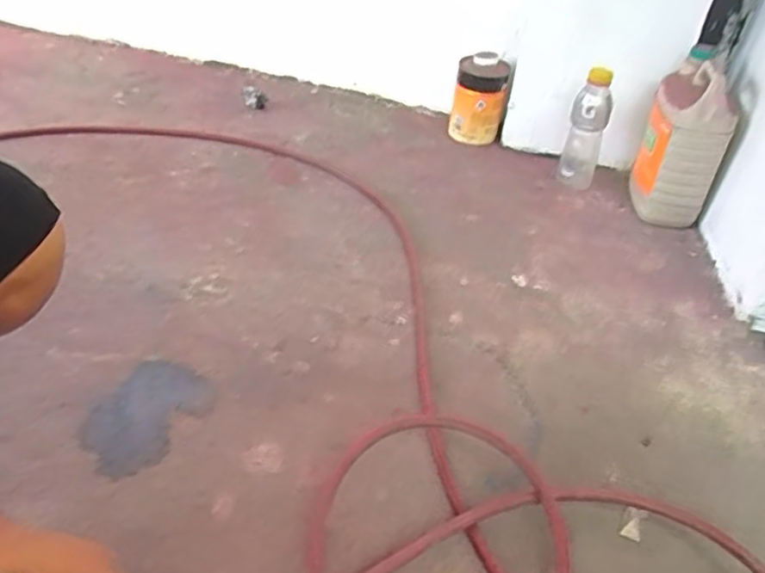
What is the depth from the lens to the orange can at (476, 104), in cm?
122.5
